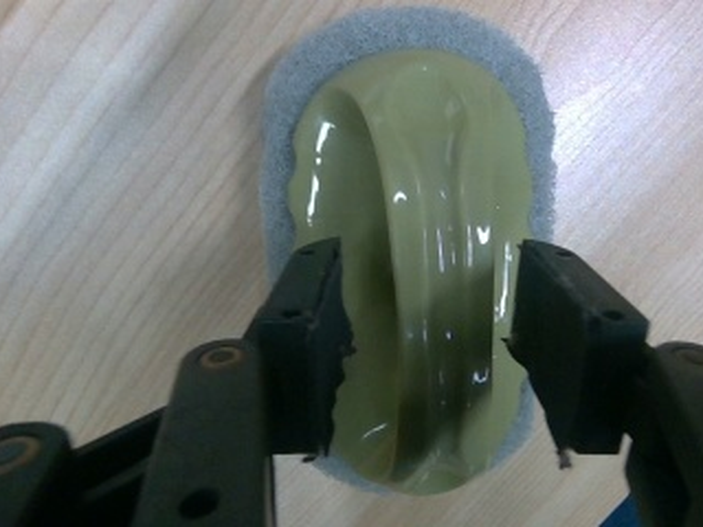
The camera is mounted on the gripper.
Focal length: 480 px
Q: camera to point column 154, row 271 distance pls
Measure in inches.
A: 5.8
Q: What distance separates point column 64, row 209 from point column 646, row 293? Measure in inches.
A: 7.3
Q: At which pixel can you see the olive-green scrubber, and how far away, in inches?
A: column 416, row 165, 3.6 inches
